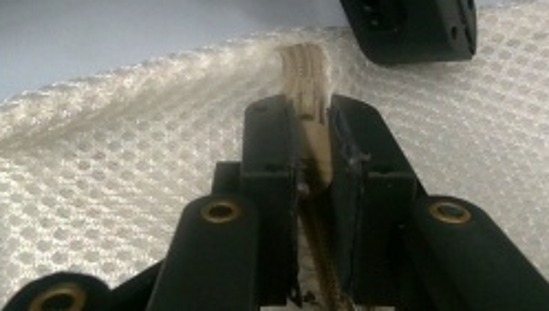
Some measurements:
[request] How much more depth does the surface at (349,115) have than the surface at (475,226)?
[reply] 2.4 centimetres
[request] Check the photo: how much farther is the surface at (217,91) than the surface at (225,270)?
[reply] 5.1 centimetres
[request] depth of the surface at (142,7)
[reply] 13.9 centimetres
